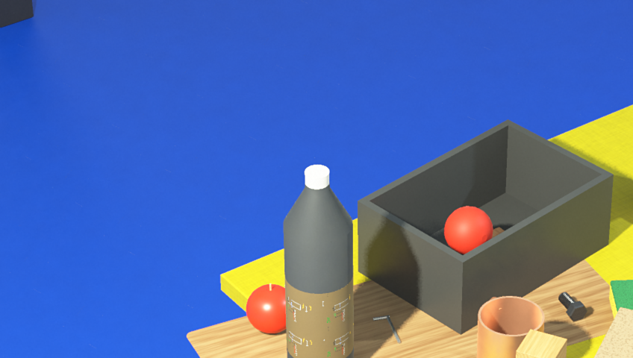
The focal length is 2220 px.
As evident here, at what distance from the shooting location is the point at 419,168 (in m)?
3.098

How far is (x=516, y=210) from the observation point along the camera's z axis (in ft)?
10.547

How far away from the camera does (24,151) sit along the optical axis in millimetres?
4651

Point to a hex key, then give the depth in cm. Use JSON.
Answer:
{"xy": [390, 324], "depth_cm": 299.3}

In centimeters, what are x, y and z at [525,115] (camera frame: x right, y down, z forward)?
(44.7, -13.5, 473.8)

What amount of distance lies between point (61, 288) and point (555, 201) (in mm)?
1368

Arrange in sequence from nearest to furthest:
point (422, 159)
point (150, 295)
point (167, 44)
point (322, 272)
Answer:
point (322, 272) < point (150, 295) < point (422, 159) < point (167, 44)

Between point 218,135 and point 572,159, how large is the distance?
167.9cm

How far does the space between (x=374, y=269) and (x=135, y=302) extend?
1.220 metres

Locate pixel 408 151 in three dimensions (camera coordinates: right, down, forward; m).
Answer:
(0.192, -0.058, 4.631)

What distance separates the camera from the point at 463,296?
294.4cm

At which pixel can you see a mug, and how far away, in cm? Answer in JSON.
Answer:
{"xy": [506, 325], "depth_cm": 289.7}

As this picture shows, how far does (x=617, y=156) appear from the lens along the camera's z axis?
3.336 metres

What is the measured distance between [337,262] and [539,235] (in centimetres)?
36.0

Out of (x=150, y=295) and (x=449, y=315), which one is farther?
(x=150, y=295)

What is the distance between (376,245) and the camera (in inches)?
119.79

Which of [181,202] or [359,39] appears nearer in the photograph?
[181,202]

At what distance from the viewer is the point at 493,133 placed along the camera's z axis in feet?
10.409

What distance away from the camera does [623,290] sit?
3003 mm
